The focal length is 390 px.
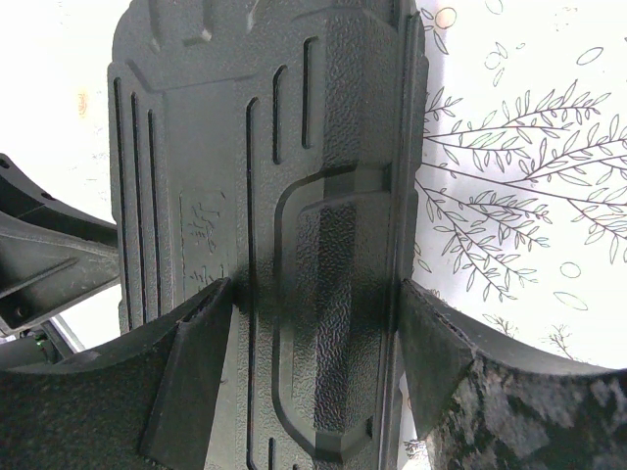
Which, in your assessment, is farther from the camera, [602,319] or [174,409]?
[602,319]

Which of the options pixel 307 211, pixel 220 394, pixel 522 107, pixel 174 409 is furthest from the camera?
pixel 220 394

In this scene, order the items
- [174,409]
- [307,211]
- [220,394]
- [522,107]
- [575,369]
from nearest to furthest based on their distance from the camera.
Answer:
[575,369] → [174,409] → [307,211] → [522,107] → [220,394]

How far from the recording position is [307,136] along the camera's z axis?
11.4cm

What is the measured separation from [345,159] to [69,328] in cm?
42.3

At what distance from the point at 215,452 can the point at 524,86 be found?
191 millimetres

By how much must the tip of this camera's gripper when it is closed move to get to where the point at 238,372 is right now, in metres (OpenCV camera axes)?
(-0.030, 0.034, 0.000)

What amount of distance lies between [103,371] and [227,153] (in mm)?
92

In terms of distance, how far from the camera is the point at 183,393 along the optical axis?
91 mm

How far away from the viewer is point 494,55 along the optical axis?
0.456 ft

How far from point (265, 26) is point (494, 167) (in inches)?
3.77

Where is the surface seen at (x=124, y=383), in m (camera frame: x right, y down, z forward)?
(-0.033, 0.024, 0.064)

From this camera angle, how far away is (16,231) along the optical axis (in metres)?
0.207

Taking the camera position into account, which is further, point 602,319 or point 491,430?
point 602,319

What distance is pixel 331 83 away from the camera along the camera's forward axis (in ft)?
0.352

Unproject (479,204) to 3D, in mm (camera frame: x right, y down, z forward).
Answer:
(64, -14, 149)

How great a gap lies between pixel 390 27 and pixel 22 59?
0.433 metres

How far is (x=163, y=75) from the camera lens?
15.6cm

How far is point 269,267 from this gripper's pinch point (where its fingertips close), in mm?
26

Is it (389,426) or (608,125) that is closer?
(608,125)

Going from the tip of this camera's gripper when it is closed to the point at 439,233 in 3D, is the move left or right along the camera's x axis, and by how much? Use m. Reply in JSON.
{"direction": "right", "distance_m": 0.052}

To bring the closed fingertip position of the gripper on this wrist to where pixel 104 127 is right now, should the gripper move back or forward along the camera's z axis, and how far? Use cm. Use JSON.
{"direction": "forward", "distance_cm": 15.7}

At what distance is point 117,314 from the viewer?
339mm

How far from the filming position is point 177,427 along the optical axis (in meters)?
0.088

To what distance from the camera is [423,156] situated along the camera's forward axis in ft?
0.523

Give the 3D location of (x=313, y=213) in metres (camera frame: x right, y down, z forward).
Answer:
(-0.001, -0.008, 0.114)

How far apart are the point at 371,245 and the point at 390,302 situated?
0.025 metres
